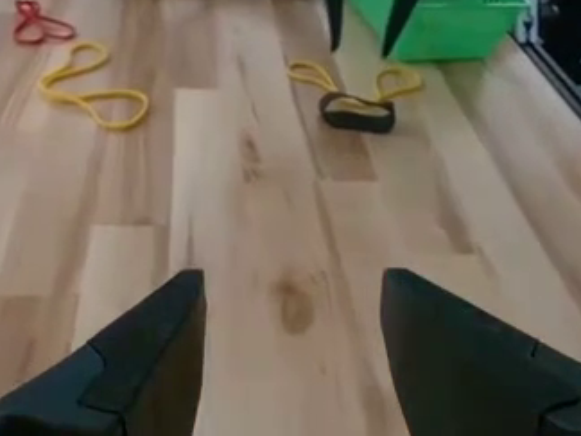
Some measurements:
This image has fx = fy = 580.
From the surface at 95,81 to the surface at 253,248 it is 0.198 m.
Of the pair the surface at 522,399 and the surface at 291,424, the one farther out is the surface at 291,424.
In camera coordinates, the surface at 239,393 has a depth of 0.263 m.
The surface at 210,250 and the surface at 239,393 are 0.087 m apart.
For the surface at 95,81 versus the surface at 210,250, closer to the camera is the surface at 210,250.
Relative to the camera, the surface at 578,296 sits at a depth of 0.333 m.
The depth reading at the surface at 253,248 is 0.326 m.
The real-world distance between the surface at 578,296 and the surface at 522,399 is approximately 0.300 m.
